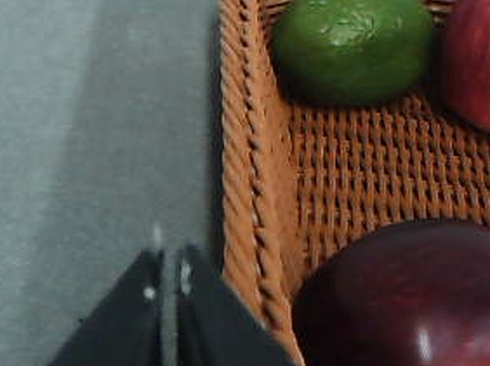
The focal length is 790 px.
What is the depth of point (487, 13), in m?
0.335
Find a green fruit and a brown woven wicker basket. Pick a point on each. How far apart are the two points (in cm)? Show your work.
Green fruit: at (353, 39), depth ≈ 33.4 cm
Brown woven wicker basket: at (315, 177), depth ≈ 32.0 cm
Difference across the image ≈ 6.0 cm
Depth difference = 33.4 − 32.0 = 1.4 cm
Total distance = √(difference across the image² + depth difference²) = √(6.0² + 1.4²) = 6.2 cm
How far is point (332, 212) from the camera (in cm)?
30.3
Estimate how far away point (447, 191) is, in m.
0.324
